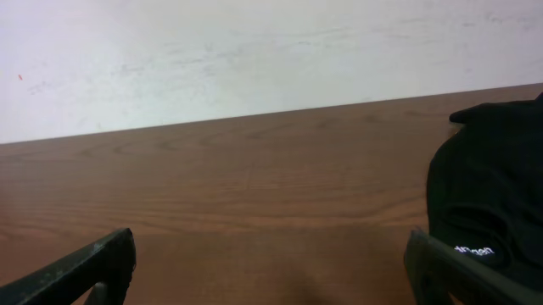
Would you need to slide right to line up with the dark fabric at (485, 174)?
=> Yes
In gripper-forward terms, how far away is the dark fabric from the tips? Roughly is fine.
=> 0.20m
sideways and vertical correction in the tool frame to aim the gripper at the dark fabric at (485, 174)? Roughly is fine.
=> Right 0.24m, down 0.08m
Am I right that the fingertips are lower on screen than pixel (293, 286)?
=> No
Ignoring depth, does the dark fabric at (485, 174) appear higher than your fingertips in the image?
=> Yes
